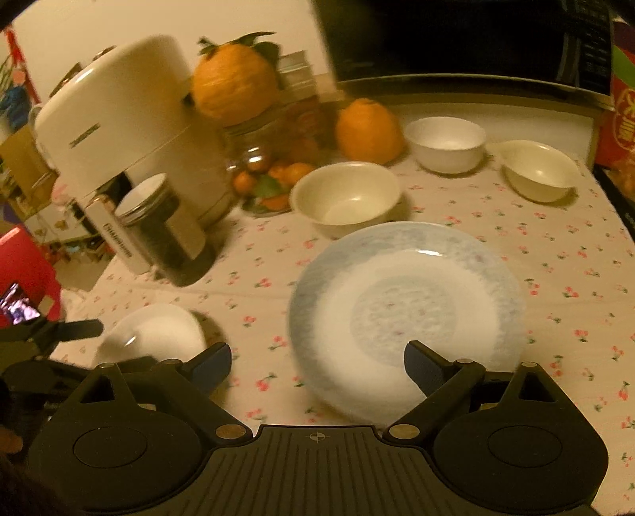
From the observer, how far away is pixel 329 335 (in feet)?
0.773

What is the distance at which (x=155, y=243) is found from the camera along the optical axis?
0.291m

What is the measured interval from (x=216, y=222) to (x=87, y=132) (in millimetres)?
232

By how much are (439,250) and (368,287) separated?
7.5cm

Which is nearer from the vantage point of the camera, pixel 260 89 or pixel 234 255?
pixel 260 89

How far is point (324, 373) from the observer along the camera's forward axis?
207mm

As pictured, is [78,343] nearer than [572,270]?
No

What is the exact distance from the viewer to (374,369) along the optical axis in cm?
20.7

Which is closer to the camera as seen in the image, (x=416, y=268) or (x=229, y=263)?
(x=416, y=268)

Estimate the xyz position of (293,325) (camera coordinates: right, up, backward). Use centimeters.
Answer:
(-1.9, -3.9, -22.1)

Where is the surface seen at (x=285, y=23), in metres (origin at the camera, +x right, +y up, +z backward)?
(-0.062, 0.470, -0.404)

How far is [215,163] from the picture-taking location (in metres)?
0.379

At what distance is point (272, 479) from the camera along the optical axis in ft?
0.141

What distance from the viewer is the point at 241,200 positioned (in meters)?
0.413

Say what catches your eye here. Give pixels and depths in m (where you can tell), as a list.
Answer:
- blue-patterned plates [404,313]: 0.234 m
- small cream bowl [537,170]: 0.305 m
- large cream bowl [345,196]: 0.352 m
- white bowl [446,143]

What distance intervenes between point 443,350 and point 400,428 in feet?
0.541

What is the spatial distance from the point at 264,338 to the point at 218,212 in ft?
0.751

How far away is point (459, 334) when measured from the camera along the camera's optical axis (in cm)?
20.8
